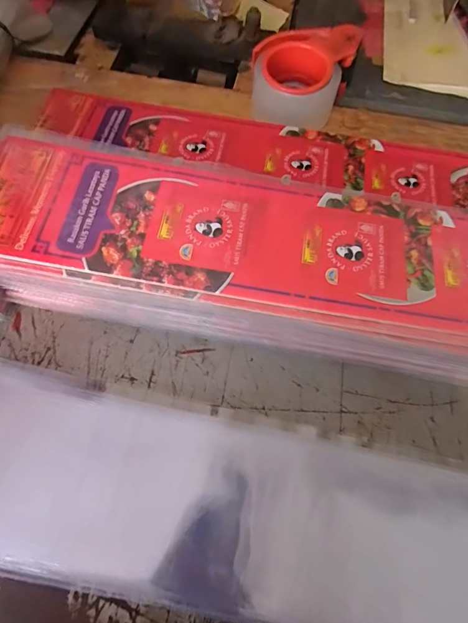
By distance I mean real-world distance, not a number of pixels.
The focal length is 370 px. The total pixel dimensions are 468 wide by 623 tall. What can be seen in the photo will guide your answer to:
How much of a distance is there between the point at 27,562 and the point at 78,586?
0.132ft

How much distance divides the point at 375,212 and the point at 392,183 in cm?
10.0

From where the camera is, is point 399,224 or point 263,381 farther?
point 263,381

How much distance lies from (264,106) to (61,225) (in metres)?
0.30

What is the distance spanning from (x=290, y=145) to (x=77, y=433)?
1.100 feet

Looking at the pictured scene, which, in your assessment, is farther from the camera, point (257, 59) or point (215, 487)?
point (257, 59)

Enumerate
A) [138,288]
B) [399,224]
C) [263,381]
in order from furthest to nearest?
[263,381]
[399,224]
[138,288]

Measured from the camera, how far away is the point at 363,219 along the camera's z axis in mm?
294

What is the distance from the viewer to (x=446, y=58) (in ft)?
1.70

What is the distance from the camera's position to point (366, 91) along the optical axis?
1.599 feet

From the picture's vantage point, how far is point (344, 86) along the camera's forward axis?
1.524ft

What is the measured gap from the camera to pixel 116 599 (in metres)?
0.27

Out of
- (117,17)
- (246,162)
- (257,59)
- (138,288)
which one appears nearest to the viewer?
(138,288)

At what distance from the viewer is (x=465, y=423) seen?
329 mm

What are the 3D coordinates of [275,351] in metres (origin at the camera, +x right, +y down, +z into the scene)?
(0.038, 0.037, 0.346)

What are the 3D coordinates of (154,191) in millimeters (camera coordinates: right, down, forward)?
(-62, -93, 288)

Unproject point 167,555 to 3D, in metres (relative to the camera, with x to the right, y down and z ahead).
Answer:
(-0.051, 0.185, 0.283)

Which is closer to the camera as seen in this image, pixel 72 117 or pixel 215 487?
pixel 215 487

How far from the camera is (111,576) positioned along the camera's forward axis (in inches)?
10.65

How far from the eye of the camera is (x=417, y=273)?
0.28m

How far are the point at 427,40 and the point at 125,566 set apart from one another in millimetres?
723

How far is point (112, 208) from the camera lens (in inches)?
11.00

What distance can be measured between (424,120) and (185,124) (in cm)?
30.6
